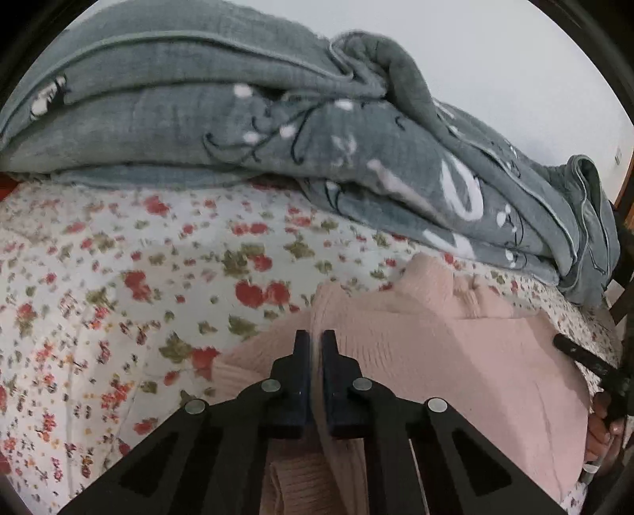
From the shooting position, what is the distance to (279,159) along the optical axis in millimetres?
220

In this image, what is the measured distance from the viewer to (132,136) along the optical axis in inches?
6.45

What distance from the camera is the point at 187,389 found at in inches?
4.23

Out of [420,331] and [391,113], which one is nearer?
[420,331]

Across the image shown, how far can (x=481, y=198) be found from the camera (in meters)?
0.248

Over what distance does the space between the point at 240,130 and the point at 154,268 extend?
14.5 centimetres

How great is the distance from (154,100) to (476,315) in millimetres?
377

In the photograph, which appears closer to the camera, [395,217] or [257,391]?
[257,391]

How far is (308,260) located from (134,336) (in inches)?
5.92

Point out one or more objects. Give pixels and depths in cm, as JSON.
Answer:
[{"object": "floral sheet", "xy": [119, 277], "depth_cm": 14.0}, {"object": "grey blanket", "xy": [198, 119], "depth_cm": 17.4}, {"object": "pink sweater", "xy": [456, 357], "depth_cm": 15.7}]

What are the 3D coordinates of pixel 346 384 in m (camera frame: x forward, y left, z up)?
(0.076, -0.011, -0.037)

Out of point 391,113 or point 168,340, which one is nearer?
point 168,340

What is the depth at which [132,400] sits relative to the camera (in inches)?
3.49

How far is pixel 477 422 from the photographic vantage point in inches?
4.59

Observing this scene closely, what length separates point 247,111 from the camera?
185mm

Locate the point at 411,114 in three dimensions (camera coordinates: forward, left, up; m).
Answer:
(0.232, -0.120, 0.196)

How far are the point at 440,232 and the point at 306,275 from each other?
18.4cm

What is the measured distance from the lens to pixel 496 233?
10.76 inches
